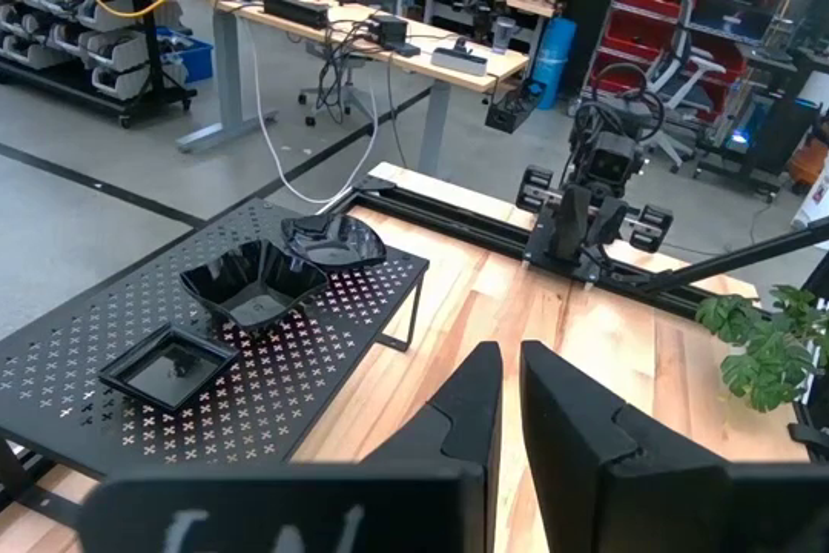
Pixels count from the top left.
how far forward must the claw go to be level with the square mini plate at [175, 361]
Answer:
21.5 centimeters
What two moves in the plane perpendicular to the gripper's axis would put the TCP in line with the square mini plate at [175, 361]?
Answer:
22.0 centimeters left and 11.9 centimeters down
